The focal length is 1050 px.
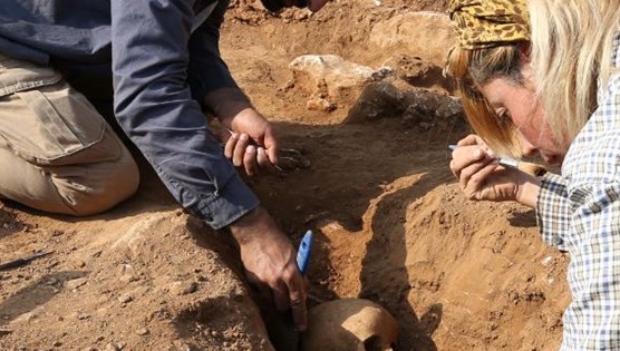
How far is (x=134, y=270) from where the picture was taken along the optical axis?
10.2 feet

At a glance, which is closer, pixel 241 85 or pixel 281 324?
pixel 281 324

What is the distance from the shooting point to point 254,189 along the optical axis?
392 cm

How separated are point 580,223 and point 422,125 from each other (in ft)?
7.86

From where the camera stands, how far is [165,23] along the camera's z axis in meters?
3.26

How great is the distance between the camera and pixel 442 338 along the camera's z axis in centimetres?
342

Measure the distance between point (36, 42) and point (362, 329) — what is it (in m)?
1.47

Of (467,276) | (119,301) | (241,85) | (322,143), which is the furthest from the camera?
(241,85)

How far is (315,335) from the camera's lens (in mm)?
3261

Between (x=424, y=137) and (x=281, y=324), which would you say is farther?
(x=424, y=137)

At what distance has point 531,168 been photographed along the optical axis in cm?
320

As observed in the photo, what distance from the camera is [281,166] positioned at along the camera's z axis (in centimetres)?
404

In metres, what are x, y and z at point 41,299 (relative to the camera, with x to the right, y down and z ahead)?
(-0.75, 0.35, 2.97)

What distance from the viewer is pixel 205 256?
3229 mm

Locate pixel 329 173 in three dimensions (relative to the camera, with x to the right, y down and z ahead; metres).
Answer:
(0.08, -0.01, 4.02)

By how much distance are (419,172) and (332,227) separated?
392 mm

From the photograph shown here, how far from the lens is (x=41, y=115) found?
11.7 feet

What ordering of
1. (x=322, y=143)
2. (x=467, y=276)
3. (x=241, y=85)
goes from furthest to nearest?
1. (x=241, y=85)
2. (x=322, y=143)
3. (x=467, y=276)

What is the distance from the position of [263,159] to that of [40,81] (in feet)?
2.61

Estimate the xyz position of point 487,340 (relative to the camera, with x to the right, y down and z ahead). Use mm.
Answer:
(565, 525, 3315)

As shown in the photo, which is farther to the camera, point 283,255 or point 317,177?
point 317,177

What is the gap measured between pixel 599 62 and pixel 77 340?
59.2 inches

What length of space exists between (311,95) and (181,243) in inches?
67.4
